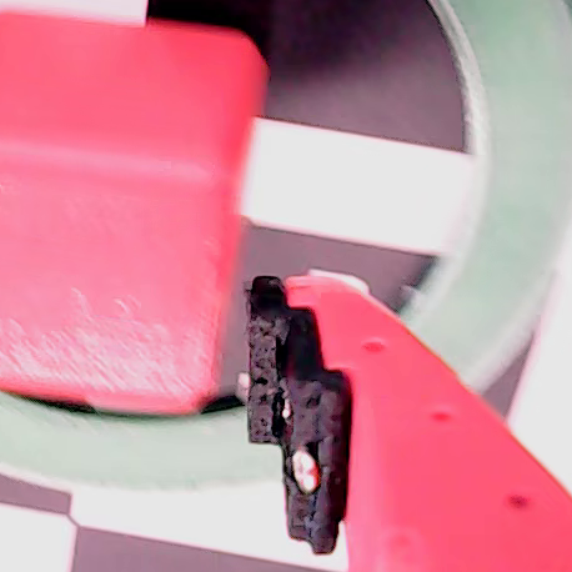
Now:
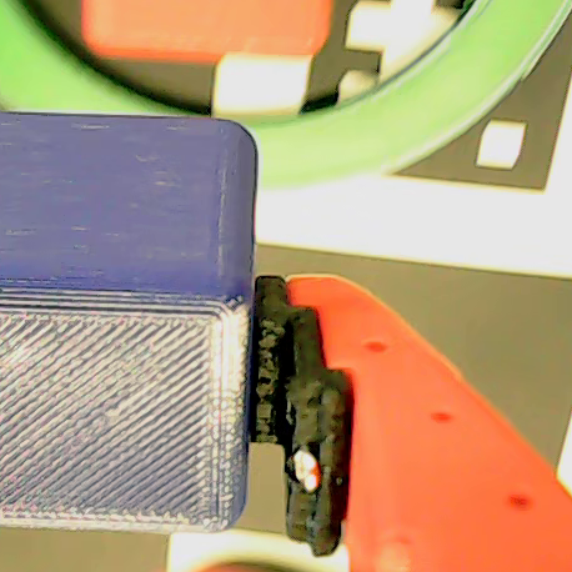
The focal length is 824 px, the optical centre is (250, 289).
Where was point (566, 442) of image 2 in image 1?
out of view
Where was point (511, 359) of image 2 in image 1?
out of view
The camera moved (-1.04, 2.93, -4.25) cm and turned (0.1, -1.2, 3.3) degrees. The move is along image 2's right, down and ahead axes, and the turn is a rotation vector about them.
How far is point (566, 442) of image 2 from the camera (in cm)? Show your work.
In image 1: out of view, so can't triangulate
Depth ≈ 11.9 cm
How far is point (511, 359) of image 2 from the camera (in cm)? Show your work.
In image 1: out of view, so can't triangulate
Depth ≈ 11.3 cm
